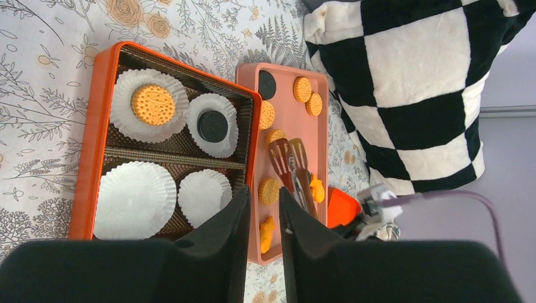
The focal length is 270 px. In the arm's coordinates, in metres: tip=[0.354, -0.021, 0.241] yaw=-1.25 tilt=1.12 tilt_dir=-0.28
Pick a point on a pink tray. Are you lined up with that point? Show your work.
Pink tray: pixel (297, 126)
Spot straight below the gripper: (114, 166)
Gap right in the picture ≈ 0.333 m
Gap up in the picture ≈ 0.059 m
Picture right, in the arm's axes = (cos(yaw), sin(yaw)) = (cos(-1.25), sin(-1.25)) = (0.315, -0.949)
Picture up, in the arm's axes = (-sin(yaw), cos(yaw)) = (0.949, 0.315)
Move = gap right × picture right + gap up × picture up = 0.333 × (0.315, -0.949) + 0.059 × (0.949, 0.315) = (0.161, -0.297) m
New position = tip + move = (0.354, -0.021) + (0.161, -0.297) = (0.515, -0.318) m
Distance to move = √(0.161² + (-0.297)²) = 0.338 m
Lined up (within 0.02 m)? 0.338 ≥ 0.02, so no
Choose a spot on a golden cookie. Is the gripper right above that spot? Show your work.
Golden cookie: pixel (152, 104)
Spot straight below the gripper: (114, 166)
Gap right in the picture ≈ 0.041 m
Gap up in the picture ≈ 0.071 m
Picture right, in the arm's axes = (cos(yaw), sin(yaw)) = (cos(-1.25), sin(-1.25)) = (0.315, -0.949)
Picture up, in the arm's axes = (-sin(yaw), cos(yaw)) = (0.949, 0.315)
Move = gap right × picture right + gap up × picture up = 0.041 × (0.315, -0.949) + 0.071 × (0.949, 0.315) = (0.080, -0.017) m
New position = tip + move = (0.354, -0.021) + (0.080, -0.017) = (0.434, -0.038) m
Distance to move = √(0.080² + (-0.017)²) = 0.082 m
Lined up (within 0.02 m)? 0.082 ≥ 0.02, so no
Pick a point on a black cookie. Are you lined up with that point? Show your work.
Black cookie: pixel (212, 126)
Spot straight below the gripper: (114, 166)
Gap right in the picture ≈ 0.128 m
Gap up in the picture ≈ 0.048 m
Picture right, in the arm's axes = (cos(yaw), sin(yaw)) = (cos(-1.25), sin(-1.25)) = (0.315, -0.949)
Picture up, in the arm's axes = (-sin(yaw), cos(yaw)) = (0.949, 0.315)
Move = gap right × picture right + gap up × picture up = 0.128 × (0.315, -0.949) + 0.048 × (0.949, 0.315) = (0.086, -0.106) m
New position = tip + move = (0.354, -0.021) + (0.086, -0.106) = (0.440, -0.127) m
Distance to move = √(0.086² + (-0.106)²) = 0.136 m
Lined up (within 0.02 m)? 0.136 ≥ 0.02, so no
